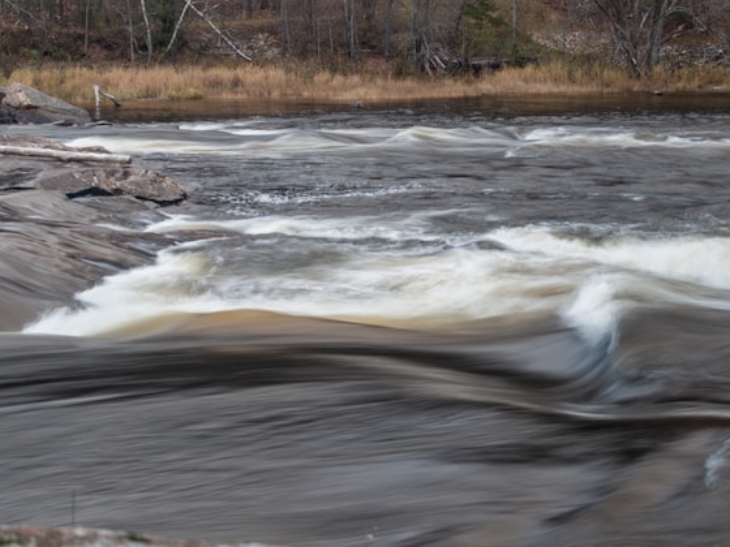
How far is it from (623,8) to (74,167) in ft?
110

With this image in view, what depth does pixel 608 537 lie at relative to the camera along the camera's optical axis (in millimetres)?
3337

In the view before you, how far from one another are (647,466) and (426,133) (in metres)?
16.6

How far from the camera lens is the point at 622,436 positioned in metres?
4.51

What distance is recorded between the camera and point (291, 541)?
10.9 ft

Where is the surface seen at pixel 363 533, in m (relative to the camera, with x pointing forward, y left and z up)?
(3.44, 0.01, -0.85)

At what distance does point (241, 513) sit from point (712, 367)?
323cm

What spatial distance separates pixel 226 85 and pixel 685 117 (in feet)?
53.5

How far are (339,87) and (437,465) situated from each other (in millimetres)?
31286

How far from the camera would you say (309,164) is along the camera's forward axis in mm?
16476

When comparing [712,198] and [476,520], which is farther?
[712,198]

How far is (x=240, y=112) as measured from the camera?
90.4 feet

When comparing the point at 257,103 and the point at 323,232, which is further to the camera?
the point at 257,103

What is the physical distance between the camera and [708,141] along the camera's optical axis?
59.0ft

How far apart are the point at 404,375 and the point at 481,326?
165 centimetres

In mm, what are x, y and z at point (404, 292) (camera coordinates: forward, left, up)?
(8153, -306, -146)

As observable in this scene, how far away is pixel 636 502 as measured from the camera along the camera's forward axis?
3671mm

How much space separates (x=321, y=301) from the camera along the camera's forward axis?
25.8 ft

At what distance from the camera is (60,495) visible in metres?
3.84

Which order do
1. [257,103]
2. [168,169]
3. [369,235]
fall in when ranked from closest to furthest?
[369,235], [168,169], [257,103]

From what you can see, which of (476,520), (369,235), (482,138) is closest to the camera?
(476,520)

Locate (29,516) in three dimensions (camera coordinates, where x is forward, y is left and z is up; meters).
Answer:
(3.65, 1.14, -0.83)

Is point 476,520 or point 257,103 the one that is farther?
point 257,103
